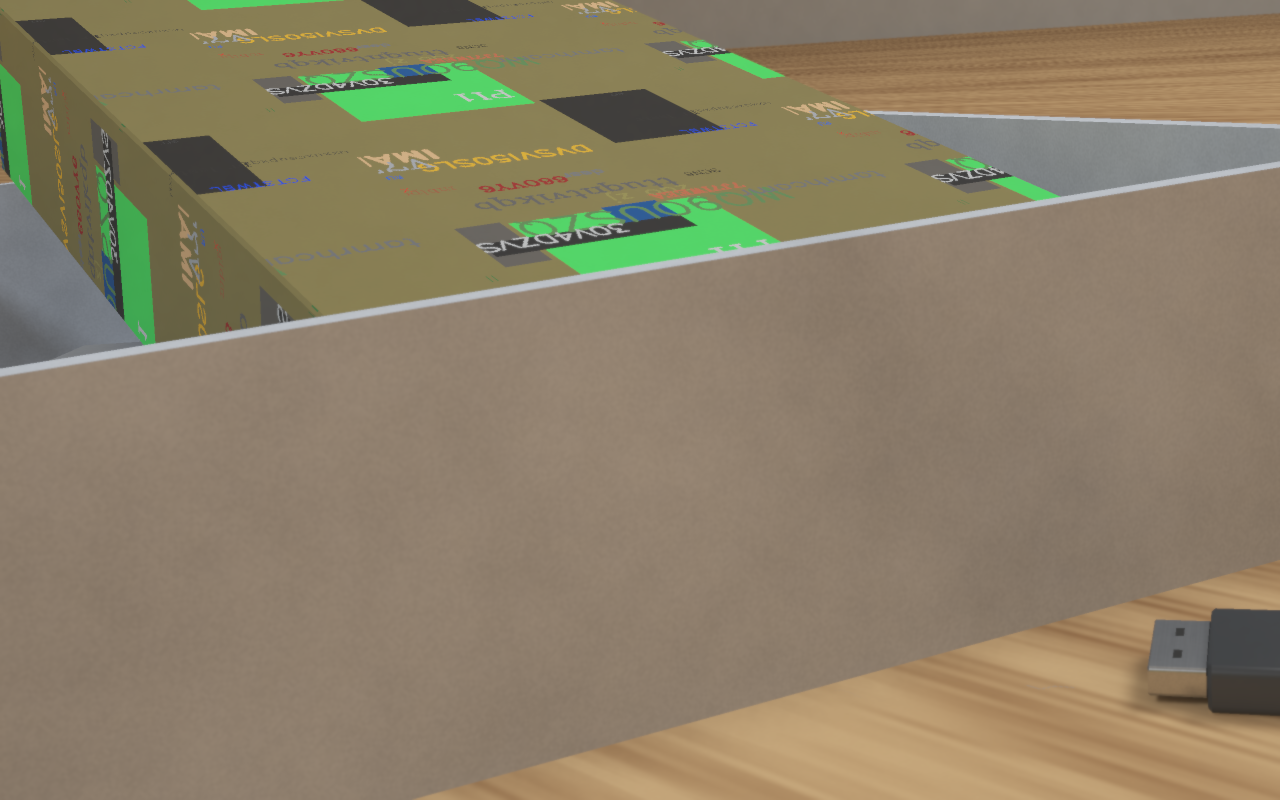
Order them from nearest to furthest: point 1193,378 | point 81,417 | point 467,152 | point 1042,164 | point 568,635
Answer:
point 81,417 < point 568,635 < point 1193,378 < point 467,152 < point 1042,164

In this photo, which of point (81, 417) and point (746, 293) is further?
point (746, 293)

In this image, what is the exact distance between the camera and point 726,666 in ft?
0.915

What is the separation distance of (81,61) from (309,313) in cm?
18.0

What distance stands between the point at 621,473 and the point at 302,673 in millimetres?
57

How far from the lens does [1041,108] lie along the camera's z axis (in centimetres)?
138.9

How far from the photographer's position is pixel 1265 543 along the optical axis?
32.3 centimetres

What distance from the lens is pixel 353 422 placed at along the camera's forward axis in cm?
24.6

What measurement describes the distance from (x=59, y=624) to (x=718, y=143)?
0.234m

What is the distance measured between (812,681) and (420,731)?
0.068m

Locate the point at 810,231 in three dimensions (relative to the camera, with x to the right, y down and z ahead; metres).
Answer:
(0.037, -0.037, 0.370)

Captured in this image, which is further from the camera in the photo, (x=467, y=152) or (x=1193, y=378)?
(x=467, y=152)

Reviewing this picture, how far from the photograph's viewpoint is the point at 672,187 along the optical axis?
391 millimetres

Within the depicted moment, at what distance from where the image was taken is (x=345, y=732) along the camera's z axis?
254 millimetres

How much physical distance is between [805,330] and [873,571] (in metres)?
0.044

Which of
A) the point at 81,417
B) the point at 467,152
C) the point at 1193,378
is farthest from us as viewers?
the point at 467,152

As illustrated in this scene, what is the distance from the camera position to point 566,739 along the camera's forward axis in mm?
269

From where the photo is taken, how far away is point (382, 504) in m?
0.250

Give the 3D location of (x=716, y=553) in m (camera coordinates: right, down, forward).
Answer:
(0.012, 0.025, 0.274)

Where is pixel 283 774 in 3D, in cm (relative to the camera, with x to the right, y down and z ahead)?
(-5.3, 5.5, 25.1)

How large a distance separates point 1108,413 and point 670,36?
0.843 ft

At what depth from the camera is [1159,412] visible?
307 mm
